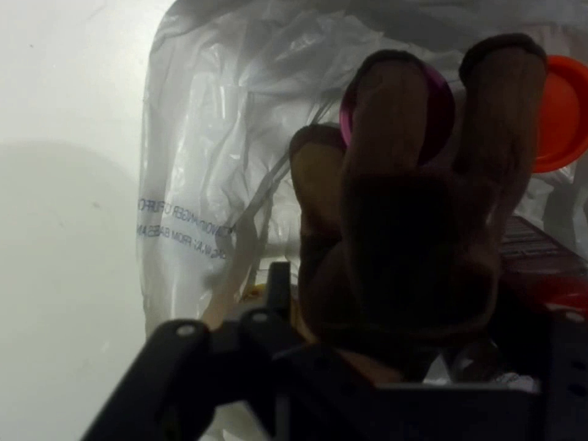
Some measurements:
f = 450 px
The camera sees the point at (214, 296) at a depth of 8.9 in.
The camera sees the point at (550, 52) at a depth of 8.3 in.
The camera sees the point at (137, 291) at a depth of 11.8 in.
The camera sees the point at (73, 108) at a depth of 10.4 in.
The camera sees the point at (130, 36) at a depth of 9.8 in.
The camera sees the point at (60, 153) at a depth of 10.8 in.
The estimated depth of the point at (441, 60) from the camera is 9.1 in.
